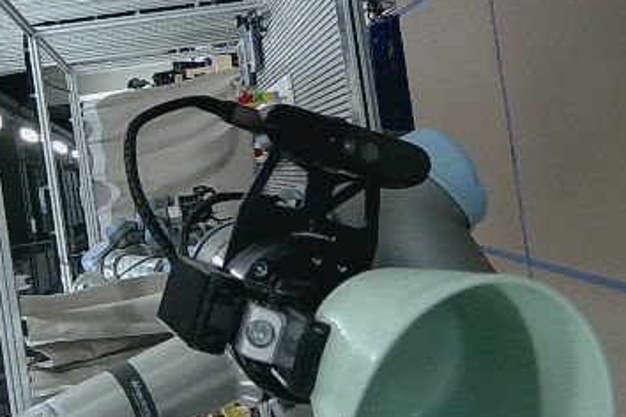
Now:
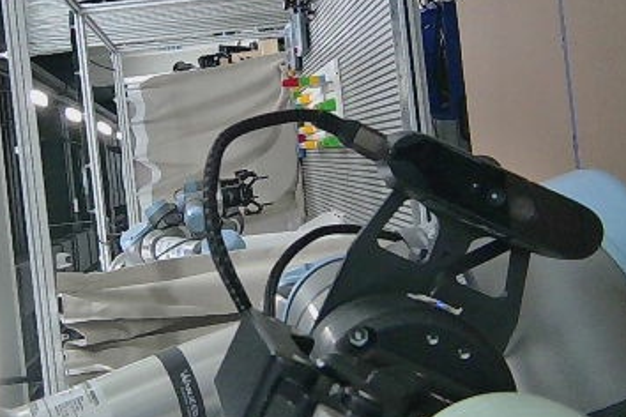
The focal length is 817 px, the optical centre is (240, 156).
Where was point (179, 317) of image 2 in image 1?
[142, 334]
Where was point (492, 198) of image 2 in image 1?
moved
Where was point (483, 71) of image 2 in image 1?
[427, 87]
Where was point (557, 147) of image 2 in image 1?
[497, 160]
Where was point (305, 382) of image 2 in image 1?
moved
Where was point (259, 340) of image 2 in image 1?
moved
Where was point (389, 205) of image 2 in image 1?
moved
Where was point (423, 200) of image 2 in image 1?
moved
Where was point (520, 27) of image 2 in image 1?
[459, 46]
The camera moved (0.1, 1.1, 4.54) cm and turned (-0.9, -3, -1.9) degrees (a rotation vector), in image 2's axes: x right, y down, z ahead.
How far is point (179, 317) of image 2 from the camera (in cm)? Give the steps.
In image 1: (142, 334)
Lens distortion: small
Corrected for the turn = (142, 334) rotated by (0.9, 3, 1.9) degrees = (180, 317)
Disparity in x = 180 - 179 = 1 px, too small to triangulate
Depth by eye ≈ 193.7 cm
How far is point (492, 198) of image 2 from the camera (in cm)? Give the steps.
In image 1: it moved, so can't triangulate
Depth by eye ≈ 30.3 cm
